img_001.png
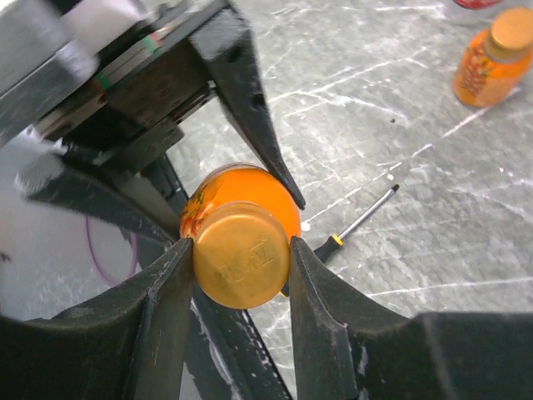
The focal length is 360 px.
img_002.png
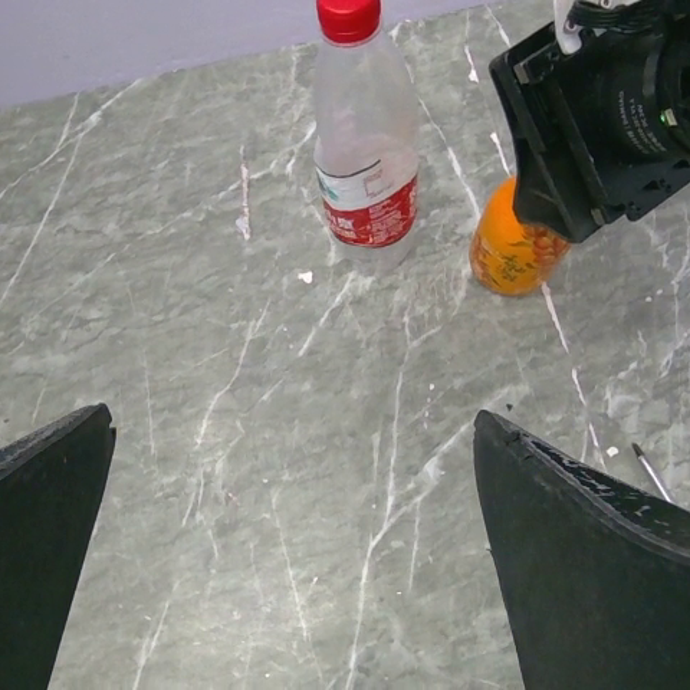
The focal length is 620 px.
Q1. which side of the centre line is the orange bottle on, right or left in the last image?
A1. right

